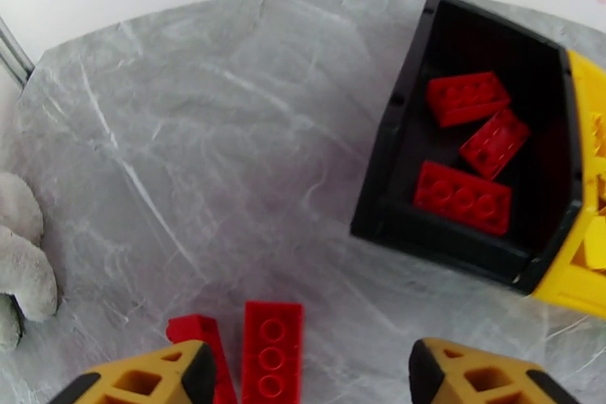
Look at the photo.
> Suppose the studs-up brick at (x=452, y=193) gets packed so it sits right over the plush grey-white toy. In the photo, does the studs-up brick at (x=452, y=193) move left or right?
Left.
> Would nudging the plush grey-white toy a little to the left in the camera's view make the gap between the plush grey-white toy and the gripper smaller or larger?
Larger.
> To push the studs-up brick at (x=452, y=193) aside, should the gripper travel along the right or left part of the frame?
Right.
